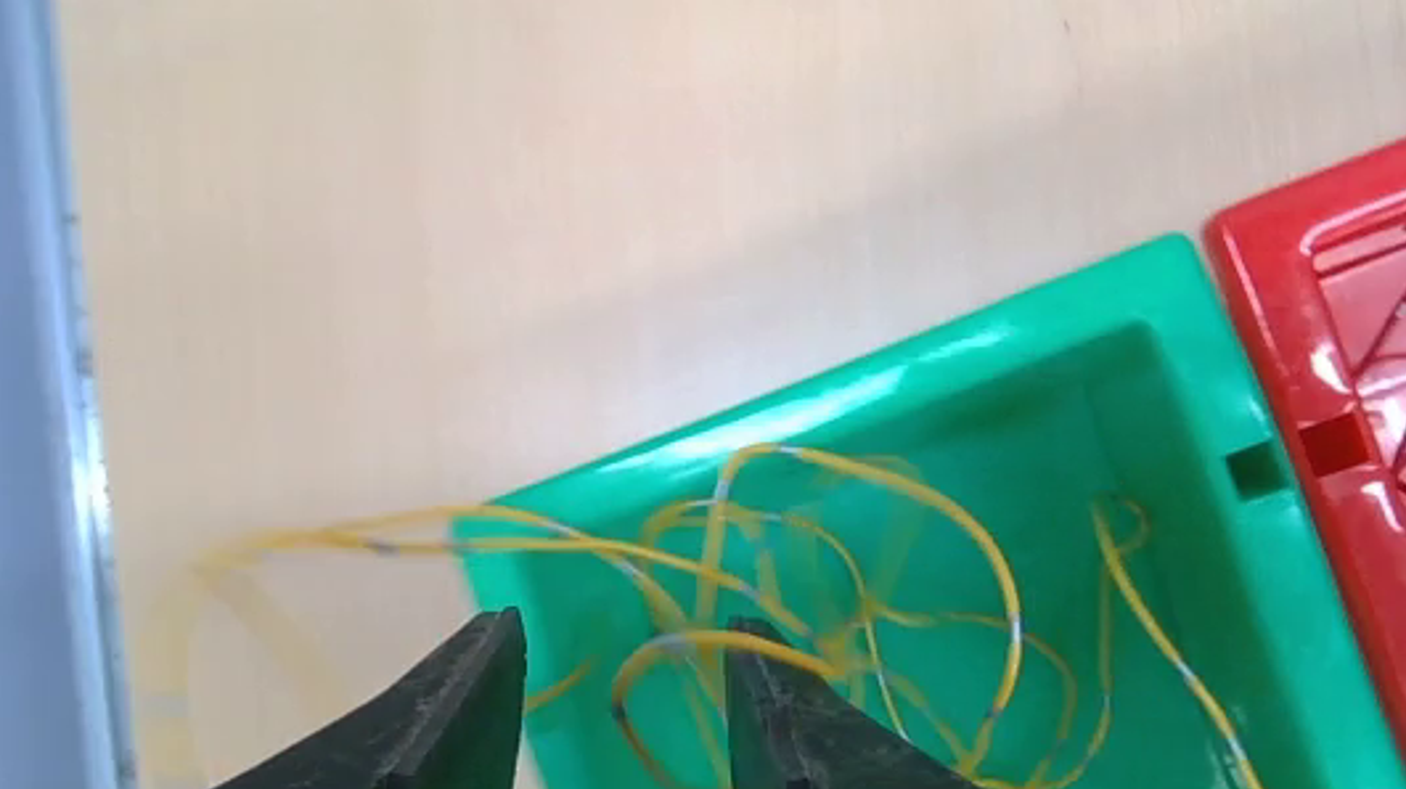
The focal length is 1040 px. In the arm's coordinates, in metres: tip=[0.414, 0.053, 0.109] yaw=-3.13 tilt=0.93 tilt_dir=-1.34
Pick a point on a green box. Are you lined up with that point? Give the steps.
Green box: at (1110, 345)
Going straight down, the gripper lands at: (749, 593)
Offset right in the image ≈ 0.069 m
Offset up in the image ≈ 0.042 m
Image right, in the arm's axes = (cos(yaw), sin(yaw)) = (cos(-3.13), sin(-3.13)) = (-1.000, -0.012)
Image up, in the arm's axes = (-sin(yaw), cos(yaw)) = (0.012, -1.000)
Move = offset right * image right + offset up * image up = 0.069 * (-1.000, -0.012) + 0.042 * (0.012, -1.000) = (-0.068, -0.043) m
New position = tip + move = (0.414, 0.053) + (-0.068, -0.043) = (0.346, 0.010) m
Distance to move = sqrt((-0.068)^2 + (-0.043)^2) = 0.080 m
Lined up (within 0.02 m)? 0.080 >= 0.02, so no
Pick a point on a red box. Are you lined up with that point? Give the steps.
Red box: at (1327, 340)
Going straight down, the gripper lands at: (749, 593)
Offset right in the image ≈ 0.096 m
Offset up in the image ≈ 0.041 m
Image right, in the arm's axes = (cos(yaw), sin(yaw)) = (cos(-3.13), sin(-3.13)) = (-1.000, -0.012)
Image up, in the arm's axes = (-sin(yaw), cos(yaw)) = (0.012, -1.000)
Move = offset right * image right + offset up * image up = 0.096 * (-1.000, -0.012) + 0.041 * (0.012, -1.000) = (-0.096, -0.042) m
New position = tip + move = (0.414, 0.053) + (-0.096, -0.042) = (0.318, 0.011) m
Distance to move = sqrt((-0.096)^2 + (-0.042)^2) = 0.105 m
Lined up (within 0.02 m)? 0.105 >= 0.02, so no
